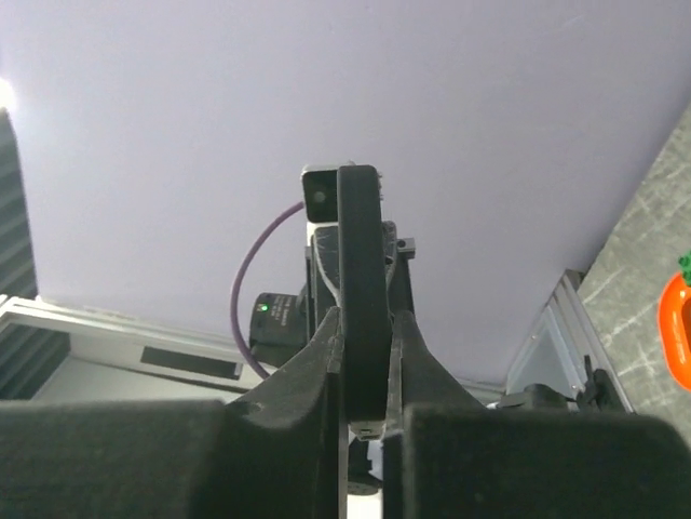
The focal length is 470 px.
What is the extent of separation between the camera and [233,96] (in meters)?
0.647

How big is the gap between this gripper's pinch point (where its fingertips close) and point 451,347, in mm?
758

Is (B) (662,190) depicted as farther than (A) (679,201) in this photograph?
Yes

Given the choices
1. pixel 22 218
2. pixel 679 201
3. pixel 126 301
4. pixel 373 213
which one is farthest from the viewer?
pixel 22 218

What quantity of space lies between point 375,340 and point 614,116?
635 millimetres

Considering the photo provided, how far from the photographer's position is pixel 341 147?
26.35 inches

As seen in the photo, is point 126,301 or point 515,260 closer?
point 515,260

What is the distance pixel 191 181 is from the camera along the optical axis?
2.379 ft

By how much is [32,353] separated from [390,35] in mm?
3386

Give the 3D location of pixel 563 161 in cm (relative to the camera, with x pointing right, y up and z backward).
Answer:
(31.2, 14.0, -64.1)

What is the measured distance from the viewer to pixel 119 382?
345.9 cm

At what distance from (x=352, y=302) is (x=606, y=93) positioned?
620mm

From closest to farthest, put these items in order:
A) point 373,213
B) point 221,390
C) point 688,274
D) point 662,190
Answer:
1. point 373,213
2. point 688,274
3. point 662,190
4. point 221,390

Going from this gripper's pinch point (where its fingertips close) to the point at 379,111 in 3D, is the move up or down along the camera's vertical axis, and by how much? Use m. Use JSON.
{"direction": "up", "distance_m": 0.218}

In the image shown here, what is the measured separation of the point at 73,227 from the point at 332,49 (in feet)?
1.671

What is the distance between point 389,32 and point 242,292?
19.06 inches

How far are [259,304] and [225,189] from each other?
370 millimetres

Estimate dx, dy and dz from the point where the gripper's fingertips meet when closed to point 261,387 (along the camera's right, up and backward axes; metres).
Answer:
(-0.025, -0.005, 0.063)

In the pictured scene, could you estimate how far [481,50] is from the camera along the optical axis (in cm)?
57.4

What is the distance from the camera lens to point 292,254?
78.0 cm

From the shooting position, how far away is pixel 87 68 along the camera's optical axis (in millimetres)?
652

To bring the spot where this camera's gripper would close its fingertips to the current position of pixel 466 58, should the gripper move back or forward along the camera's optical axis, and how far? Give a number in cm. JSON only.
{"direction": "forward", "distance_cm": 43.3}

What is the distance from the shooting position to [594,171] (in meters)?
0.643

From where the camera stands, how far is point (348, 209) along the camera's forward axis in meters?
0.130

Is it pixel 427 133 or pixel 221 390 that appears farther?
pixel 221 390

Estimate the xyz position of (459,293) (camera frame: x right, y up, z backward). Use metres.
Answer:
(0.197, -0.059, -0.795)

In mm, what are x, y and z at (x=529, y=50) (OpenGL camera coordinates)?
(232, 264, -566)
